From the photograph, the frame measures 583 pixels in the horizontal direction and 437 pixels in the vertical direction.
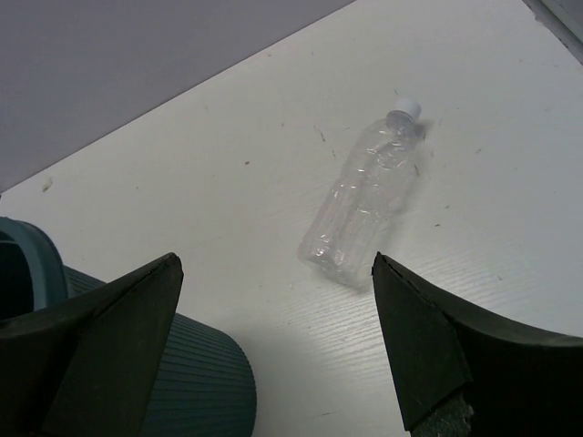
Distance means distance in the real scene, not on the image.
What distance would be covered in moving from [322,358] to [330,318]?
3.9 centimetres

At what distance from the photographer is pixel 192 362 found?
0.905ft

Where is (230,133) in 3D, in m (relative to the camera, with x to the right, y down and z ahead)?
(-0.094, -0.137, 0.541)

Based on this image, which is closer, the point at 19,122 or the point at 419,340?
the point at 419,340

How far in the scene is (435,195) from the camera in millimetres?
368

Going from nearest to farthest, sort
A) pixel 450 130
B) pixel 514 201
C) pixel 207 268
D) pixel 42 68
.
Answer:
1. pixel 514 201
2. pixel 450 130
3. pixel 207 268
4. pixel 42 68

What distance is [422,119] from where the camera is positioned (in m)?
0.41

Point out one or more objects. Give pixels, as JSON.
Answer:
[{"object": "plain clear bottle", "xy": [369, 200]}]

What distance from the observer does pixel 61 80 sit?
1.909 ft

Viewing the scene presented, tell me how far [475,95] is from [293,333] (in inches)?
13.03

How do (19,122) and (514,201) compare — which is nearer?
(514,201)

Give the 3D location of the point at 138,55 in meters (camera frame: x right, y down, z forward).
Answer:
(-0.245, -0.271, 0.567)

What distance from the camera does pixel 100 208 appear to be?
60.0 centimetres

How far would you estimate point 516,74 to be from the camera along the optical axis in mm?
386

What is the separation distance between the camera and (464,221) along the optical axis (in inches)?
13.61

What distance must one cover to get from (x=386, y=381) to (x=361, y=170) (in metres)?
0.23

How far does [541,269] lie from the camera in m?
0.30
